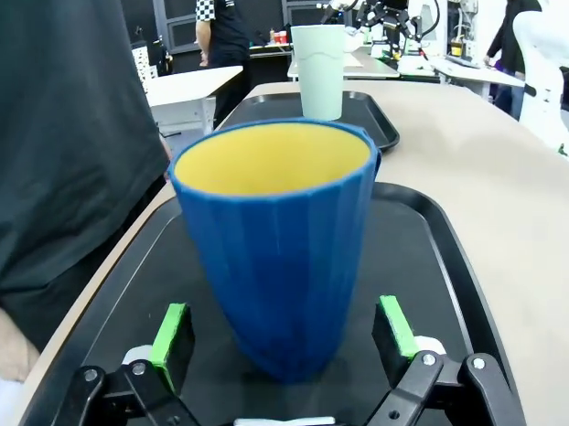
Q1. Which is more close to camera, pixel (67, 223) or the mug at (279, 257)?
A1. the mug at (279, 257)

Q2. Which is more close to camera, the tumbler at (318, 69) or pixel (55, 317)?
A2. pixel (55, 317)

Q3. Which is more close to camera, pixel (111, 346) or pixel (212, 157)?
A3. pixel (212, 157)

